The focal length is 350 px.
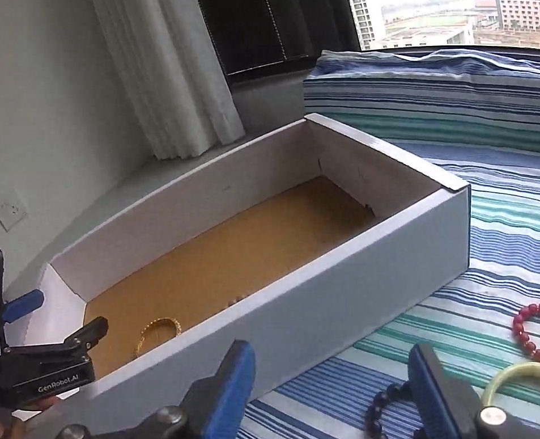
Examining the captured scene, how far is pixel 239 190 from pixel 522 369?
44.5 centimetres

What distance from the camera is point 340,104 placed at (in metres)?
0.658

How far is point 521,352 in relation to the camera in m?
0.214

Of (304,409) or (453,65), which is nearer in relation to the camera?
(304,409)

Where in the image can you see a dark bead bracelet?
(387, 430)

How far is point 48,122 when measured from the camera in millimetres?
856

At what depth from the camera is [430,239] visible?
0.266m

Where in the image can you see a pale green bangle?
(528, 391)

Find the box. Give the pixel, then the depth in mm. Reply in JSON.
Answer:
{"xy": [336, 271], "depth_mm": 246}

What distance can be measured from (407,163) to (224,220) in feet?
1.046

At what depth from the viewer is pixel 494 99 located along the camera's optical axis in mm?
444

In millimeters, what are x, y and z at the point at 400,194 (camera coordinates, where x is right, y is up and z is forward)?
(134, 28, 343)

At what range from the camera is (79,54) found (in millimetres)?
866

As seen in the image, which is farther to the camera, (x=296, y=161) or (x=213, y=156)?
(x=213, y=156)

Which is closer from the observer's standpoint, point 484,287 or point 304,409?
point 304,409

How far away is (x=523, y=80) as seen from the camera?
0.398 m

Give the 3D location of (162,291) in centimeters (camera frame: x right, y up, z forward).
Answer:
(-15.2, -9.6, 46.4)

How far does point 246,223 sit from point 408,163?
0.278 m

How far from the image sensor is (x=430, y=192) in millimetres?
287

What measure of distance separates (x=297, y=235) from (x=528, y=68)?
0.451m
